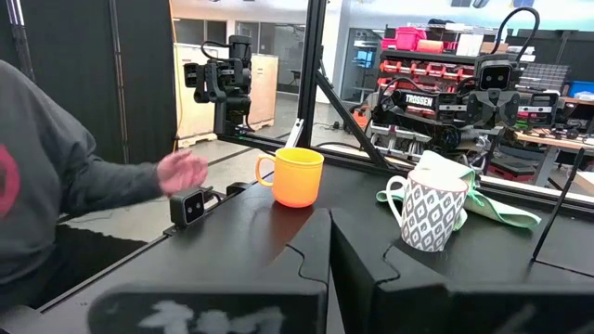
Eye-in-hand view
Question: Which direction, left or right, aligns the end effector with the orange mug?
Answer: left

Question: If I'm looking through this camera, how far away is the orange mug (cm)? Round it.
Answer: 52 cm

